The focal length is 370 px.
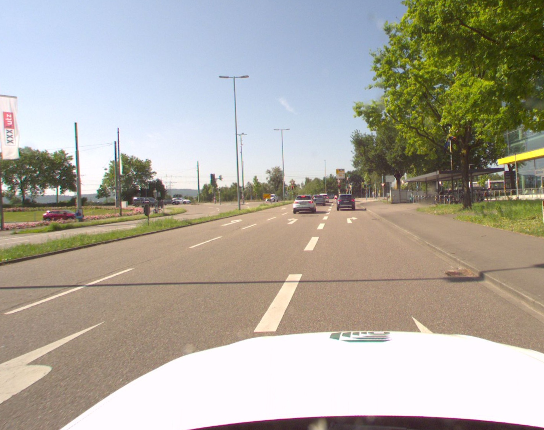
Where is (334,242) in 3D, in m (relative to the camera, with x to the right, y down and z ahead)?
(2.08, 0.87, 11.73)

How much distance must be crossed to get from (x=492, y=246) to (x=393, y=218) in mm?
12159

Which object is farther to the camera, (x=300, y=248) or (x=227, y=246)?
(x=227, y=246)

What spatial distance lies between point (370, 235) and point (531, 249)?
6268 mm

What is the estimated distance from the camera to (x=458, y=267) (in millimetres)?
7002

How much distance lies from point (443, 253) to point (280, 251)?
14.2ft

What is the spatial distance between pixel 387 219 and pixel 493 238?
9.69 m

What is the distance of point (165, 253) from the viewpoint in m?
11.3

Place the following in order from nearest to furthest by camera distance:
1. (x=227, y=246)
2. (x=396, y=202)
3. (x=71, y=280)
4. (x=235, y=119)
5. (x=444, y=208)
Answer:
(x=71, y=280) → (x=227, y=246) → (x=444, y=208) → (x=235, y=119) → (x=396, y=202)

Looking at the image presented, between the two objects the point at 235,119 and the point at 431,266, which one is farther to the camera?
the point at 235,119

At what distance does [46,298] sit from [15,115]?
34195mm

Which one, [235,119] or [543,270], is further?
[235,119]

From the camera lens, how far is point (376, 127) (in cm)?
2094

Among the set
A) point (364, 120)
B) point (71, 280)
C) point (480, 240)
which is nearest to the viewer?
point (71, 280)

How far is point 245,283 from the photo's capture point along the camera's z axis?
6.81 metres

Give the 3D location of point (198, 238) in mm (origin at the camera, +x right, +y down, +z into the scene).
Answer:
(-2584, 832, 15027)

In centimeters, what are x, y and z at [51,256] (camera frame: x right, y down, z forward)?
(-577, 107, 1182)

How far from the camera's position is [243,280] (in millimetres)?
7119

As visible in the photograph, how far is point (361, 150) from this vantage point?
1676 inches

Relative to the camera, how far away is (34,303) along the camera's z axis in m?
6.64

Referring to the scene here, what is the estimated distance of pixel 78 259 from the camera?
36.1ft

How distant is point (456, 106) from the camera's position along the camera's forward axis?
43.9 ft

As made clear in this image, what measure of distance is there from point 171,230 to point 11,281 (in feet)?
35.5
